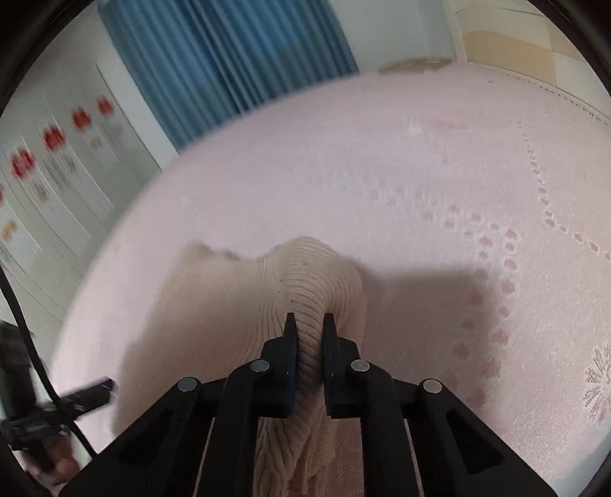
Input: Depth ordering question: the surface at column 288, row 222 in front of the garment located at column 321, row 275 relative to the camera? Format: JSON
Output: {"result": false}
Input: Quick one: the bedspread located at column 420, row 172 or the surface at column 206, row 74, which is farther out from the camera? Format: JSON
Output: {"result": "surface at column 206, row 74"}
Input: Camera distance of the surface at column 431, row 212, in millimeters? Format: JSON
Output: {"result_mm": 217}
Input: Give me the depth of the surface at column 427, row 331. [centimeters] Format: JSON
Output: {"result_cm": 14.8}
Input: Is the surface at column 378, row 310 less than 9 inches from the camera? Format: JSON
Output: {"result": true}
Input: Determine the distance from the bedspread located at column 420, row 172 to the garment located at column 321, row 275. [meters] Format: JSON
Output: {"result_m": 0.215}
